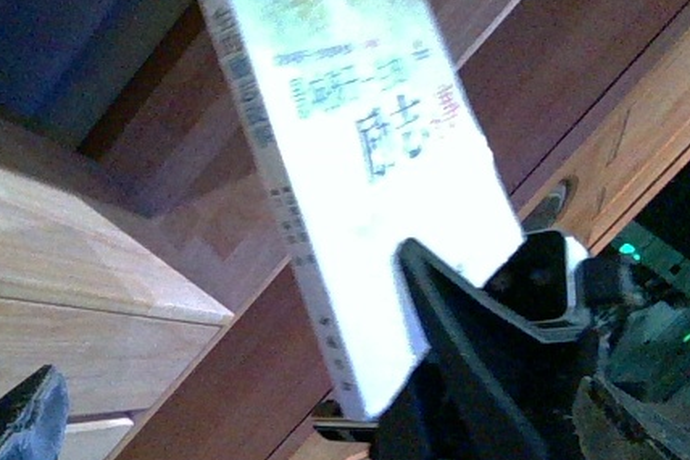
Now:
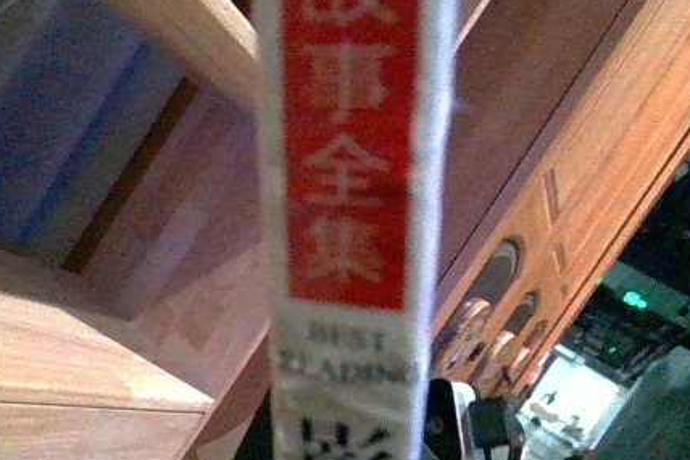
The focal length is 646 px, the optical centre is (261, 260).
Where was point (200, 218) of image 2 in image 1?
[237, 115]
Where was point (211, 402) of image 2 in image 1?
[231, 316]
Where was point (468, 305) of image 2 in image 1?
hidden
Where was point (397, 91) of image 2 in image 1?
moved
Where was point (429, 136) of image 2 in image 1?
moved
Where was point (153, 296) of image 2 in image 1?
[177, 195]
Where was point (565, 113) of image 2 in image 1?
[658, 46]
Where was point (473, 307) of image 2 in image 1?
hidden
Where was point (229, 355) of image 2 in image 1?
[255, 269]
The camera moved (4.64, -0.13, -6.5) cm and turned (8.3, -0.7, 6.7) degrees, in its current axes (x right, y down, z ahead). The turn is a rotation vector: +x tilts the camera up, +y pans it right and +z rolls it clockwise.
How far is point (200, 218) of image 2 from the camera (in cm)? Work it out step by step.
Same point in image 1: (237, 115)
Lens distortion: small
Corrected for the turn = (237, 115) rotated by (-8.3, 0.7, -6.7) degrees = (234, 214)
Disparity in x = 234 - 200 = 34 px
Pixels from centre = 234 - 261 = -27 px
Depth = (focal length * move right - pixels from centre * move ahead) / disparity = (646 * 4.64 - (-27) * (-6.5)) / 34 = (2997.44 - 175.5) / 34 = 2821.94 / 34 = 83.0 cm
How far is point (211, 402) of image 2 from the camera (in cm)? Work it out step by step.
Same point in image 1: (231, 316)
Lens distortion: small
Corrected for the turn = (231, 316) rotated by (-8.3, 0.7, -6.7) degrees = (251, 415)
Disparity in x = 251 - 211 = 40 px
Pixels from centre = 251 - 261 = -10 px
Depth = (focal length * move right - pixels from centre * move ahead) / disparity = (646 * 4.64 - (-10) * (-6.5)) / 40 = (2997.44 - 65) / 40 = 2932.44 / 40 = 73.3 cm
